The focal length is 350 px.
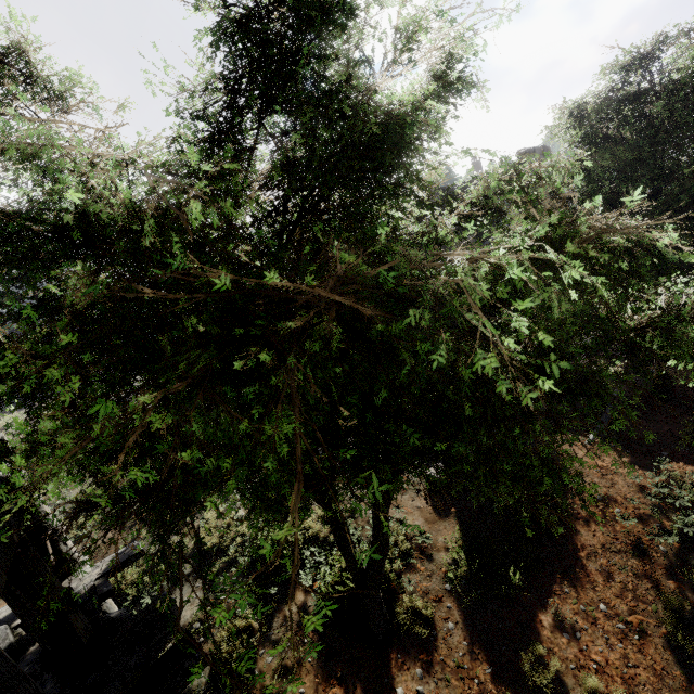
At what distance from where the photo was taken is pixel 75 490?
1266cm

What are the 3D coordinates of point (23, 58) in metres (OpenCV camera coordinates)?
(-2.96, -2.64, 3.18)

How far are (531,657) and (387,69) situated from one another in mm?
8097

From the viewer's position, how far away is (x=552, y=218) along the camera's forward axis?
1740mm

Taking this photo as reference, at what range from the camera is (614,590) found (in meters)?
6.12

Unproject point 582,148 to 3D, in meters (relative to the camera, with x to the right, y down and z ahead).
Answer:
(5.28, -4.46, 7.77)

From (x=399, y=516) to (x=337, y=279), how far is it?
26.3ft

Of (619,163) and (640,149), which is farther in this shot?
(619,163)

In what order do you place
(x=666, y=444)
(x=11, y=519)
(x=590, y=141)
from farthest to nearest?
(x=666, y=444) → (x=590, y=141) → (x=11, y=519)

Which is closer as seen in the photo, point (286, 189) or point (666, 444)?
point (286, 189)

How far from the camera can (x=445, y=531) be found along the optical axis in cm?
777

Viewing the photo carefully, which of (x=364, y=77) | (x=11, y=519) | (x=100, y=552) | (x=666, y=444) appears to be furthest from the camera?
(x=100, y=552)

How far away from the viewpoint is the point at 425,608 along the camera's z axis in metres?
6.29

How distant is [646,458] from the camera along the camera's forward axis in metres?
8.24

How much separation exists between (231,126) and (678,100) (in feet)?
23.9

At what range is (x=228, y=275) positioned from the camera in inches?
48.9

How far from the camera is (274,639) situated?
6.50 m

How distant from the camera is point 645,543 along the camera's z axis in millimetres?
6590

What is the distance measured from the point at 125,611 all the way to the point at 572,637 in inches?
274

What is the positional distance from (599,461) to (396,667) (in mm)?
6394

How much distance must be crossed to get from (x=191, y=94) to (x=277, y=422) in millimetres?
3415

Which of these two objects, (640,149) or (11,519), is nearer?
(11,519)

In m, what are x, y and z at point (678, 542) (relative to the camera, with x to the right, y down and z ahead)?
(6.15, 3.63, 6.44)
